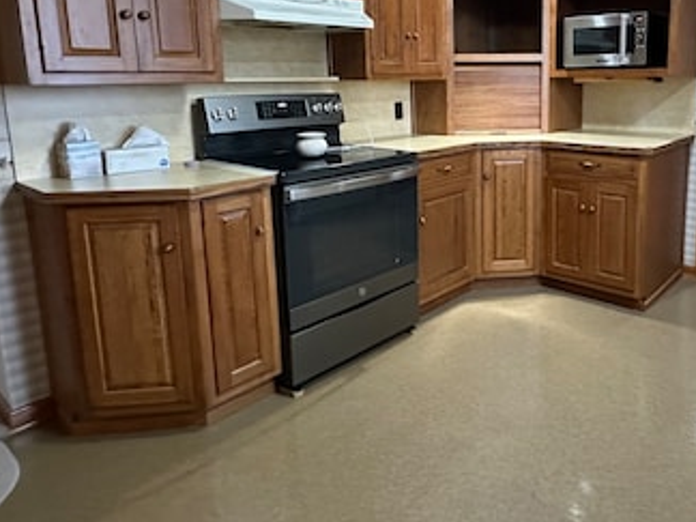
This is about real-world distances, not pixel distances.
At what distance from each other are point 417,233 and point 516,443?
1170 millimetres

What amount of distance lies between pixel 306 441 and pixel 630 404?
49.1 inches

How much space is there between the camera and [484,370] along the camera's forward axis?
2612mm

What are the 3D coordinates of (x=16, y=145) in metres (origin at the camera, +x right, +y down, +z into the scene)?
(-1.16, -0.45, 2.38)

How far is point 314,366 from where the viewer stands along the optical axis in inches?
105

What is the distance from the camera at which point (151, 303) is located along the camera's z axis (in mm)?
2311

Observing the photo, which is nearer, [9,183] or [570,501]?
[570,501]

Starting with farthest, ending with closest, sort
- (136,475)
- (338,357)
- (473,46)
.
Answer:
1. (473,46)
2. (338,357)
3. (136,475)

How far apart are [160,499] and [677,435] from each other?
1753 millimetres

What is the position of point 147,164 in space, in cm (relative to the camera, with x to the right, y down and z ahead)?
(-78, -42, 255)

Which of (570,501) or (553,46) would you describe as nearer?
(570,501)

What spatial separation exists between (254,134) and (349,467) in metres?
1.58

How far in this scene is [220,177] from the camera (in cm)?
232

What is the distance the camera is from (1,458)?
2471 mm

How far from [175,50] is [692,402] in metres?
2.48

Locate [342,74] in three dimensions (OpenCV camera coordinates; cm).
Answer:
(-2, -103, 311)

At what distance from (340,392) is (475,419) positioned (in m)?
0.61

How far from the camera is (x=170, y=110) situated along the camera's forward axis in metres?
2.67

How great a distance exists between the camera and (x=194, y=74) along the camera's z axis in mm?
2423

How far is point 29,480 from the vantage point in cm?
233

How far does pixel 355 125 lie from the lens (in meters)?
3.34

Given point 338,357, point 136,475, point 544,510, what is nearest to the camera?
point 544,510

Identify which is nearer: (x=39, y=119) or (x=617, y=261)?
(x=39, y=119)
